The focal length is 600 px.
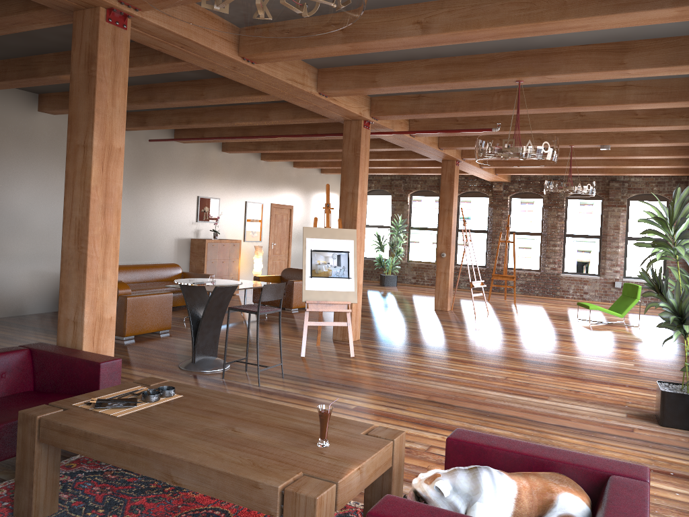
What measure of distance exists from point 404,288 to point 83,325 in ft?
42.3

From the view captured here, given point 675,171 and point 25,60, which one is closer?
point 25,60

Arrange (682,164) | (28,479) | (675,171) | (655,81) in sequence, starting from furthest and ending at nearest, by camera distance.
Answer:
(675,171) → (682,164) → (655,81) → (28,479)

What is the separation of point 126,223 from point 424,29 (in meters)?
7.73

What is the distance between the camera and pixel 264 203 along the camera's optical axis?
47.9ft

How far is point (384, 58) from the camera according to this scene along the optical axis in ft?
20.7

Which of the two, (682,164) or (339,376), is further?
(682,164)

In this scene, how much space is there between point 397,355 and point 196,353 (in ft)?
8.42

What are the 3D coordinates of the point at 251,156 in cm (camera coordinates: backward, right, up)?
(-1403, -219, 175)

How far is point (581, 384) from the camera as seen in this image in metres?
6.49

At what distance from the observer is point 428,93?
25.6ft

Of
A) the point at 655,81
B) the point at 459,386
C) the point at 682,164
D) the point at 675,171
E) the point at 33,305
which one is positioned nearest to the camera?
the point at 459,386

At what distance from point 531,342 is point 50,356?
688cm

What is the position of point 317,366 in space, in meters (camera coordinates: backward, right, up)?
(-6.71, -0.30, -1.52)

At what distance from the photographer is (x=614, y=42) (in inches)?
214

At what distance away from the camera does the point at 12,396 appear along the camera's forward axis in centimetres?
400

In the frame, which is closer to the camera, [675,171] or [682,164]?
[682,164]

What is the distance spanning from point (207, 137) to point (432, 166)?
5.60 metres

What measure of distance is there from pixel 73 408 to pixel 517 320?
31.1 ft

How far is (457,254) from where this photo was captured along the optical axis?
17.2 meters

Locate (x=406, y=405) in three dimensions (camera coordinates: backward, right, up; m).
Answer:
(-5.37, 0.56, -1.57)

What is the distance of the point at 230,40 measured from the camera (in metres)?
5.47

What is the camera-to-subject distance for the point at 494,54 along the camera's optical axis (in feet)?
19.5
